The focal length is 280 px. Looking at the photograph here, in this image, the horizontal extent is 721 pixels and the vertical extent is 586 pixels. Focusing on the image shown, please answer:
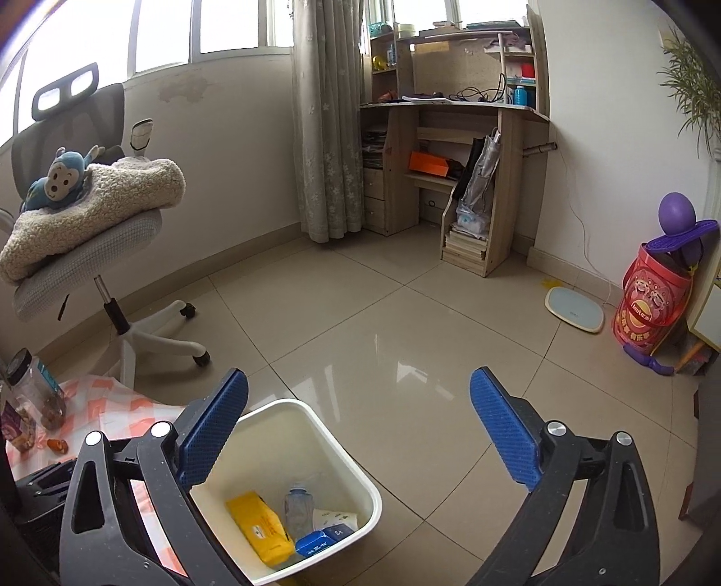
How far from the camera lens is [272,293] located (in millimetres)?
1093

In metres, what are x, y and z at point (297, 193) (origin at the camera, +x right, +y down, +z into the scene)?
(-0.323, -0.522, 1.334)

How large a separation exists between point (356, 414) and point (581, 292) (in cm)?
109.1

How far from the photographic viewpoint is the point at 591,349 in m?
0.70

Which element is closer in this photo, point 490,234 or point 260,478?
point 260,478

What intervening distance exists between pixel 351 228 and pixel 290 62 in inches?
39.49

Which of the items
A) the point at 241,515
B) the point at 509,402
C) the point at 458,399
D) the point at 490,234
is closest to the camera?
the point at 509,402

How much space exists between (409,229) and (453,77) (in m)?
0.94

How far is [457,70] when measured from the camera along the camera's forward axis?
41.13 inches

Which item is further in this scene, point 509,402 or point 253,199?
point 253,199

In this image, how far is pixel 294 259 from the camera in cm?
132.0

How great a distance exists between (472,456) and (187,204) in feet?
4.71

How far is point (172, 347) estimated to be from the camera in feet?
2.29

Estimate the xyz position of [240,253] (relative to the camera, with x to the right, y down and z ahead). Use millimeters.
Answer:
(-627, -216, 1345)

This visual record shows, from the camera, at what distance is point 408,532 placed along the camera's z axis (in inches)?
15.19

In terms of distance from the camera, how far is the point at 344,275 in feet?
3.86

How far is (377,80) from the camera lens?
52.75 inches

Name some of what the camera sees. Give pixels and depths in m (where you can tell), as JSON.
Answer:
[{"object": "scale", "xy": [574, 308], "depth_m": 0.866}, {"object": "desk", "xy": [450, 135], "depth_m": 1.192}, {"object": "red drum", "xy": [649, 302]}]
